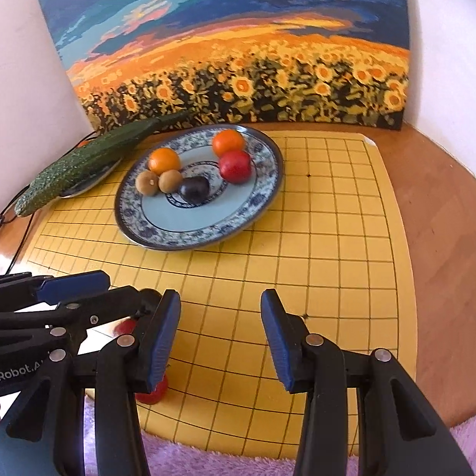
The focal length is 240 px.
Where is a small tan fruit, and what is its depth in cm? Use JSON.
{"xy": [171, 180], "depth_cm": 22.4}
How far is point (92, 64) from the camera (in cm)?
24.8
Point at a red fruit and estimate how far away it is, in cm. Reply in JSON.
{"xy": [235, 164], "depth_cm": 20.3}
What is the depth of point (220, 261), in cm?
18.7
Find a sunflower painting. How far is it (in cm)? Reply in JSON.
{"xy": [228, 48], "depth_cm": 21.7}
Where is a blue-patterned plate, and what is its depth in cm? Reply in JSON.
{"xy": [162, 221], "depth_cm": 21.7}
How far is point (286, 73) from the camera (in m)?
0.227
